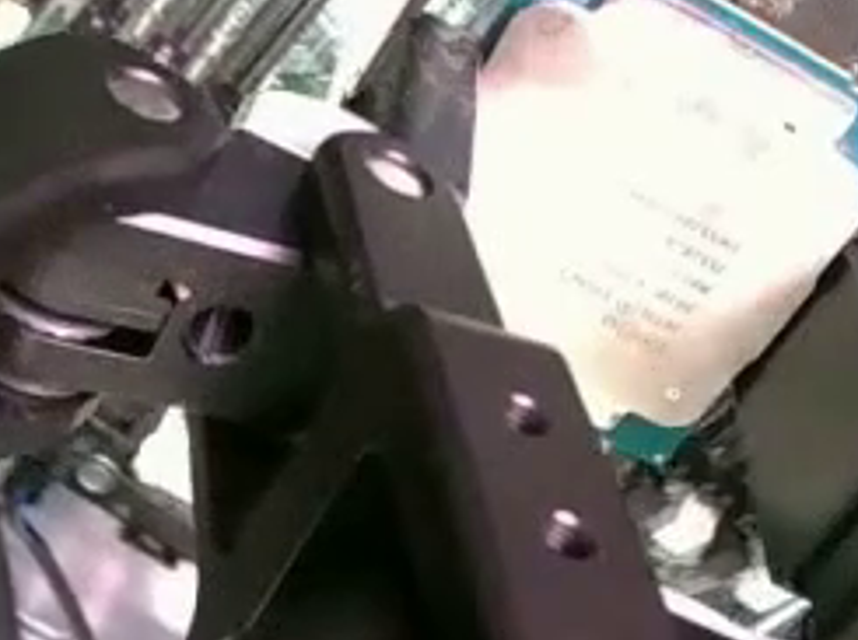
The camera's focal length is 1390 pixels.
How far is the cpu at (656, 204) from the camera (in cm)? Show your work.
True span ≈ 4.3 cm
Edges: (477, 94), (805, 295)
Apparent span = √((805 - 477)² + (295 - 94)²) = 385 px
Depth = focal length × true span / apparent span = 1390 × 4.3 / 385 = 15.5 cm
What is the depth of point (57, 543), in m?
0.293
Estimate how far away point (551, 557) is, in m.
0.078
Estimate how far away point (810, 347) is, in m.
0.154
